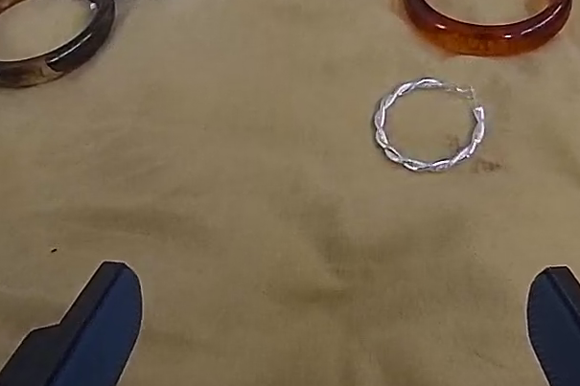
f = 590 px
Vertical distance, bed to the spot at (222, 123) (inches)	0.0
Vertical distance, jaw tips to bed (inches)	1.6
